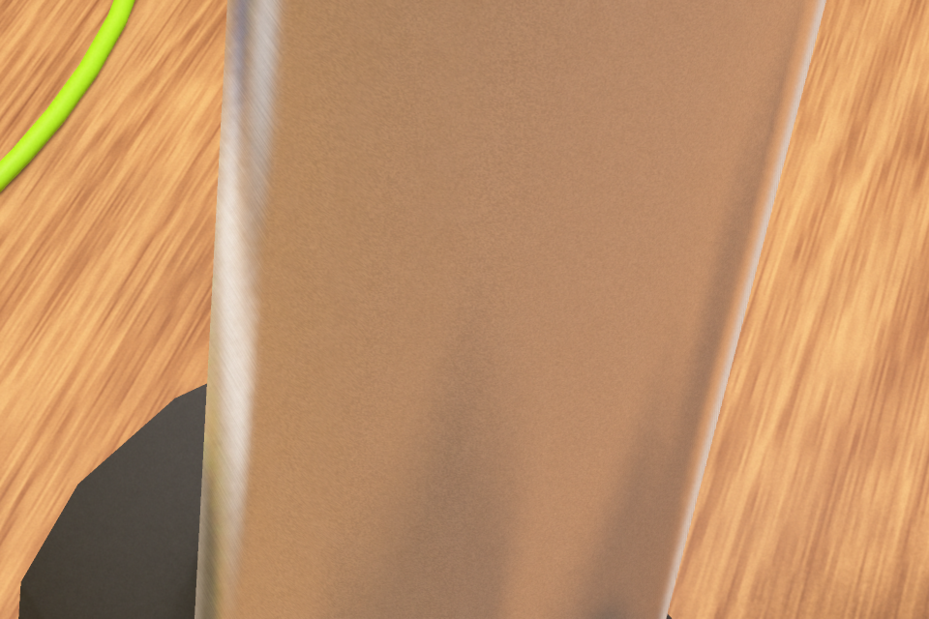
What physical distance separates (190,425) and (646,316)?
0.396 ft

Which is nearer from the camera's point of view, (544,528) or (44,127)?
(544,528)

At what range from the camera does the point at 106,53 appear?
67.1 cm

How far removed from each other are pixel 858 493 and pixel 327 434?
0.28m

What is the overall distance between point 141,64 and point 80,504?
31.8 cm

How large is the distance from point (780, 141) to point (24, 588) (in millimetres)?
170

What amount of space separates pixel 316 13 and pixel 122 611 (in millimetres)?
145

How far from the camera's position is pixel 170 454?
1.224 feet

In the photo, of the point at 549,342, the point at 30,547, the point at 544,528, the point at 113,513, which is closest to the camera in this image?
the point at 549,342

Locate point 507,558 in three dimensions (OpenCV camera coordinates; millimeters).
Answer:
(6, 34, 300)

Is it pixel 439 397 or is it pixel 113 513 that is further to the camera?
pixel 113 513

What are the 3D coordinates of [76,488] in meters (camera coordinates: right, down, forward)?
(-0.067, 0.031, 0.378)

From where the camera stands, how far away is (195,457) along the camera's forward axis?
370 mm

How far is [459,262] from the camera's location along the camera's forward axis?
0.27 meters

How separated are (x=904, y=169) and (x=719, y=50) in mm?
394

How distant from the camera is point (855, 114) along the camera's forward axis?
2.141 feet

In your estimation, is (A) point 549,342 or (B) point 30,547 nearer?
(A) point 549,342

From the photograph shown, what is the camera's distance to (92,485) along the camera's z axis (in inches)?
14.82

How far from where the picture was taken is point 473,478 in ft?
0.95

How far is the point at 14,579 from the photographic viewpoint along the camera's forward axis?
532 mm

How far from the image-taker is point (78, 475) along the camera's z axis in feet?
1.82

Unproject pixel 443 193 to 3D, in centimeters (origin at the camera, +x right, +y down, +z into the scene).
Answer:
(-0.2, -1.4, 26.1)

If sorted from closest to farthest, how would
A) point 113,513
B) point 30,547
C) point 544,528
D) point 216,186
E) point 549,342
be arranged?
point 549,342
point 544,528
point 113,513
point 30,547
point 216,186
